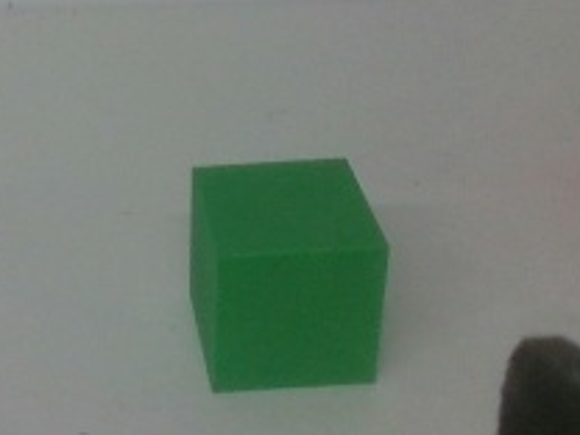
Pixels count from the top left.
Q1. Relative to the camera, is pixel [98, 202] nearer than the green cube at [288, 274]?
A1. No.

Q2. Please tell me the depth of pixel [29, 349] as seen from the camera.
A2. 39.8 centimeters.

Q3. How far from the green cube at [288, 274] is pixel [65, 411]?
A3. 7.9 centimeters.

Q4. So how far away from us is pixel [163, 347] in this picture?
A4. 40.4 centimeters.

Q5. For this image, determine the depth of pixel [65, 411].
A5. 37.5 centimeters.

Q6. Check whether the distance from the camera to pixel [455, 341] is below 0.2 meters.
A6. No.

